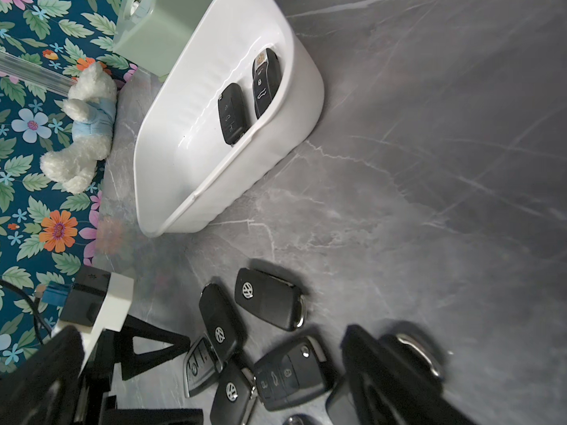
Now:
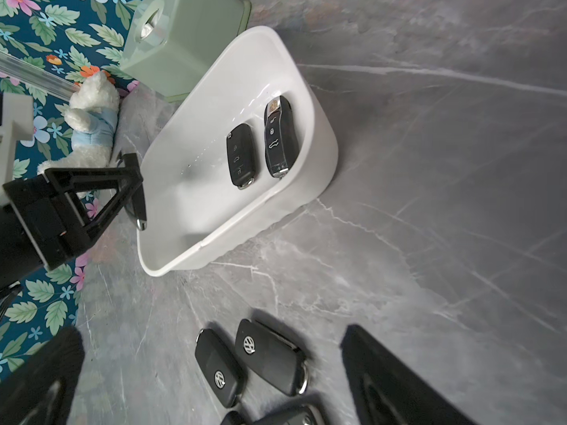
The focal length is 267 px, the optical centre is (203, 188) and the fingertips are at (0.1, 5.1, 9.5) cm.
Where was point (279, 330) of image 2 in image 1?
[276, 273]
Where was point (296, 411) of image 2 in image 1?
[295, 343]
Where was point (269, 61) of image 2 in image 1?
[253, 13]
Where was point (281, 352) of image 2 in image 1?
[278, 291]
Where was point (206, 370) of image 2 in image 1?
[208, 326]
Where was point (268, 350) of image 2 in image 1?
[265, 291]
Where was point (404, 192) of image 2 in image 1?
[389, 115]
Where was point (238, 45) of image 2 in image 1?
out of view
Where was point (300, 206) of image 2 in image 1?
[290, 150]
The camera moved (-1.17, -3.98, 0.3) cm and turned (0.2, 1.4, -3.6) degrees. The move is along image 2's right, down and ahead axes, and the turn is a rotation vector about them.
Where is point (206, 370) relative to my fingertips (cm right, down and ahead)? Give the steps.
In image 1: (208, 326)
Lens distortion: small
Without the rotation = (208, 326) rotated by (-0.2, -1.4, 3.6) degrees = (193, 327)
Disparity in y = 327 - 370 = -43 px
Pixels from centre = 327 - 188 = 139 px
Depth = (focal length * move down - pixels from centre * move ahead) / disparity = (267 * (-3.98) - 139 * 0.3) / (-43) = (-1062.66 - 41.7) / (-43) = -1104.36 / (-43) = 25.7 cm
Right of the camera: about 0.3 cm
Down from the camera: about 16.4 cm
From the fingertips = (right, down, depth) - fingertips = (0.3, 16.4, 25.7) - (0.1, 5.1, 9.5) = (0.2, 11.3, 16.2) cm
Between the fingers? no
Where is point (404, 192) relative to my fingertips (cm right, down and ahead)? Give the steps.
In image 1: (389, 115)
Lens distortion: small, but non-square pixels can throw off triangulation
Estimated depth: about 18.0 cm
Right of the camera = (x - centre x) * depth / focal length = (404 - 203) * 18.0 / 267 = 13.6 cm
Down from the camera = (y - centre y) * depth / focal length = (192 - 188) * 18.0 / 267 = 0.3 cm
From the fingertips = (right, down, depth) - fingertips = (13.6, 0.3, 18.0) - (0.1, 5.1, 9.5) = (13.5, -4.8, 8.5) cm
Between the fingers? no
